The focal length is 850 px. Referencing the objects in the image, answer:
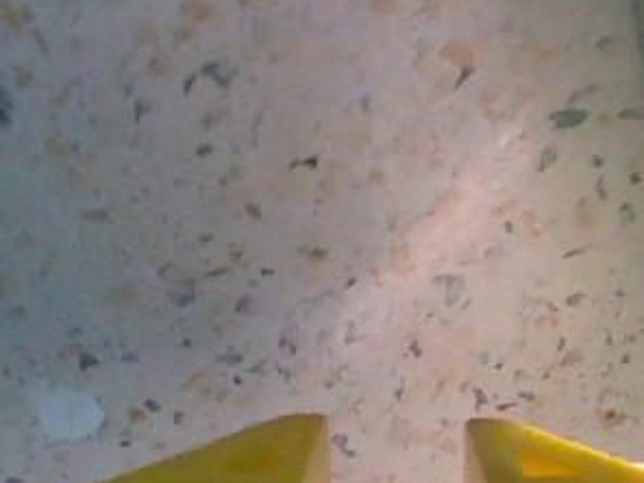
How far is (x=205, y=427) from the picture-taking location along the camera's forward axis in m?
0.115

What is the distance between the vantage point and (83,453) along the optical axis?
113 mm

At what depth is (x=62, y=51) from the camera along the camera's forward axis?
0.293 feet

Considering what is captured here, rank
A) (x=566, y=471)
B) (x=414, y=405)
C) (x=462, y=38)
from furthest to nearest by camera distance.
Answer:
1. (x=414, y=405)
2. (x=462, y=38)
3. (x=566, y=471)

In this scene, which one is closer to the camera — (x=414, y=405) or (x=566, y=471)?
(x=566, y=471)

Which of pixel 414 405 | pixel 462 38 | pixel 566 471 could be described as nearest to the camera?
pixel 566 471

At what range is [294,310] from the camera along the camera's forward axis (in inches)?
4.33

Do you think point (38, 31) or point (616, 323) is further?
point (616, 323)

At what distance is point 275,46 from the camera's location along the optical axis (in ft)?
0.307

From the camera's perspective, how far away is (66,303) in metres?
0.103

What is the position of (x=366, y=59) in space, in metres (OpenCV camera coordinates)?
(0.005, -0.021, 0.097)

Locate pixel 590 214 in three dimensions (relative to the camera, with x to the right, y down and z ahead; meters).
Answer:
(0.037, -0.004, 0.114)

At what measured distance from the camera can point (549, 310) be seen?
0.119 m

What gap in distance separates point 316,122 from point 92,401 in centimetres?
4.5

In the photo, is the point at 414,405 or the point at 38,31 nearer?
the point at 38,31

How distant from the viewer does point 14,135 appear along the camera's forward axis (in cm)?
9.2

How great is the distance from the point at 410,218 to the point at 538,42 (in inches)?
1.07

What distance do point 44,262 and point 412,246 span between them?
0.146ft

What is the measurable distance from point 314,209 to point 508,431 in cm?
3.5

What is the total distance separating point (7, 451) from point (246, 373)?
3.0 cm

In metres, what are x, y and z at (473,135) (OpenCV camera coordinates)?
(0.019, -0.013, 0.104)

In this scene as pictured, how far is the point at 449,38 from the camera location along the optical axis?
3.84 inches

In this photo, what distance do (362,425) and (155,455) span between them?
0.028 m
